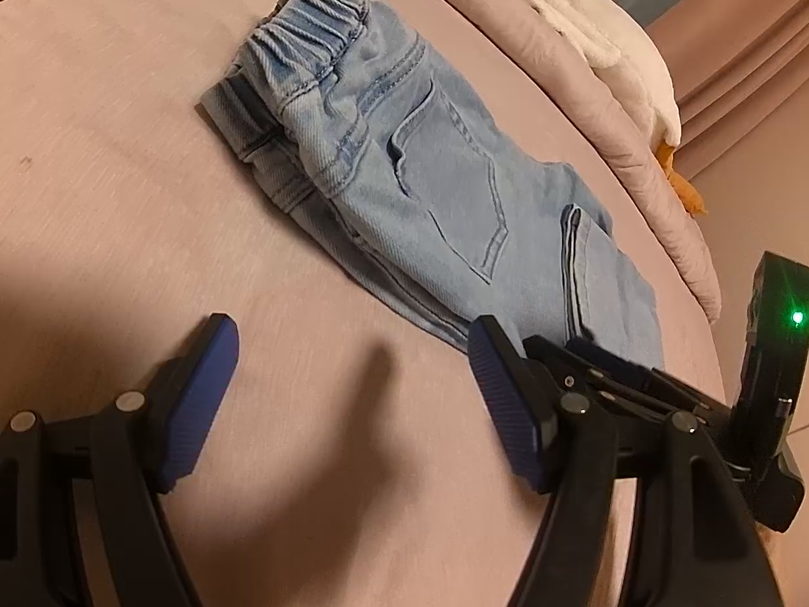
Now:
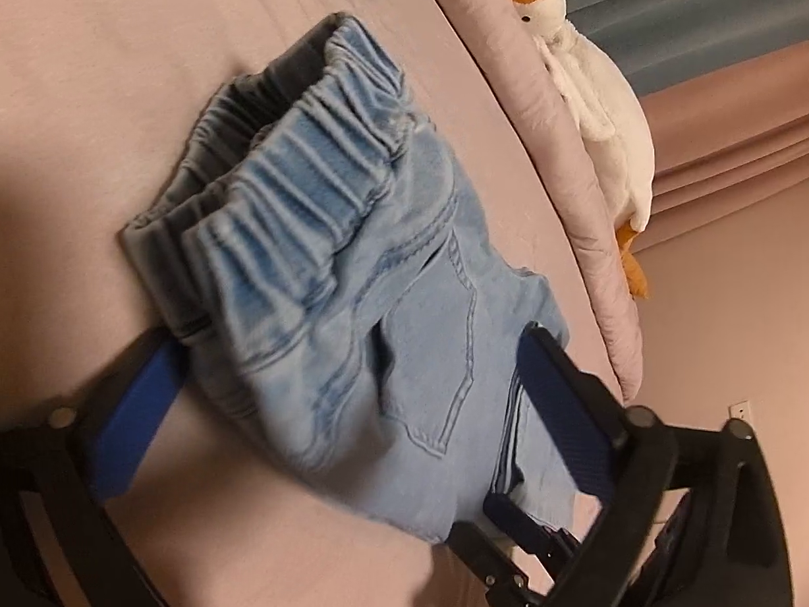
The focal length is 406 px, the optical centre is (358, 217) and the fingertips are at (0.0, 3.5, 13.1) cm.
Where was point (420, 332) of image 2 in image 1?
[439, 179]
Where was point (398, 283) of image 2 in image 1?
[395, 108]
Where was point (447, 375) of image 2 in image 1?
[477, 222]
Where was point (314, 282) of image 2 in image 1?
[319, 65]
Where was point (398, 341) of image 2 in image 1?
[415, 169]
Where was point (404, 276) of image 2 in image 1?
[398, 102]
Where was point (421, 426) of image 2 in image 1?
[457, 246]
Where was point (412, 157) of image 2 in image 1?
[378, 19]
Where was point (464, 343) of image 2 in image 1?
[490, 199]
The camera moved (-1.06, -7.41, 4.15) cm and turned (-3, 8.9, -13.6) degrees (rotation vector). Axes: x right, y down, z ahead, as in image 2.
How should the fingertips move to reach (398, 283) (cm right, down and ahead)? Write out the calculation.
Match in image 1: (395, 108)
Lens distortion: small
With the camera's turn undone = (395, 108) rotated by (3, -8.9, 13.6) degrees = (360, 90)
Shift in y = 90 - 283 = -193 px
Pixels from centre = 90 - 217 = -127 px
Depth = (focal length * move down - pixels from centre * move ahead) / shift = (406 * (-7.41) - (-127) * 4.15) / (-193) = (-3008.46 - (-527.05)) / (-193) = -2481.41 / (-193) = 12.9 cm
Right of the camera = (x - centre x) * depth / focal length = (398 - 358) * 12.9 / 406 = 1.3 cm
Down from the camera = (y - centre y) * depth / focal length = (283 - 217) * 12.9 / 406 = 2.1 cm
From the fingertips = (right, down, depth) - fingertips = (1.3, 2.1, 12.9) - (0.0, 3.5, 13.1) = (1.3, -1.4, -0.2) cm
Would the fingertips close on that exact spot? maybe
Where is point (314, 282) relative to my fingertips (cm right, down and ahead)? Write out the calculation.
Match in image 1: (319, 65)
Lens distortion: small
With the camera's turn undone = (319, 65) rotated by (3, -8.9, 13.6) degrees = (294, 24)
Shift in y = 24 - 282 = -258 px
Pixels from centre = 24 - 217 = -193 px
Depth = (focal length * move down - pixels from centre * move ahead) / shift = (406 * (-7.41) - (-193) * 4.15) / (-258) = (-3008.46 - (-800.95)) / (-258) = -2207.51 / (-258) = 8.6 cm
Right of the camera = (x - centre x) * depth / focal length = (314 - 358) * 8.6 / 406 = -0.9 cm
Down from the camera = (y - centre y) * depth / focal length = (282 - 217) * 8.6 / 406 = 1.4 cm
From the fingertips = (right, down, depth) - fingertips = (-0.9, 1.4, 8.6) - (0.0, 3.5, 13.1) = (-0.9, -2.1, -4.5) cm
Would the fingertips close on that exact spot? no
